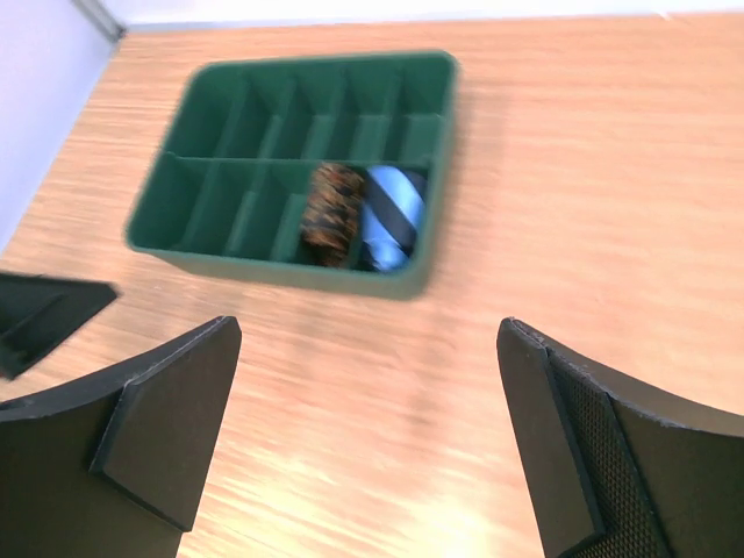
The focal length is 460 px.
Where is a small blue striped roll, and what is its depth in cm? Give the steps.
Location: (393, 197)
Edges: (385, 271), (398, 169)
Apparent size = sqrt((398 - 385)**2 + (271 - 169)**2) = 103 px
True size ~ 8.5 cm
Depth = focal length * true size / apparent size = 460 * 8.5 / 103 = 38.0 cm
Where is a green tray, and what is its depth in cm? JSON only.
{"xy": [221, 204], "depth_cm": 50.0}
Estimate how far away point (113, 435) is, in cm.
7.9
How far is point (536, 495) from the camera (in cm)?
11.7
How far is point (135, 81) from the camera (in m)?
0.679
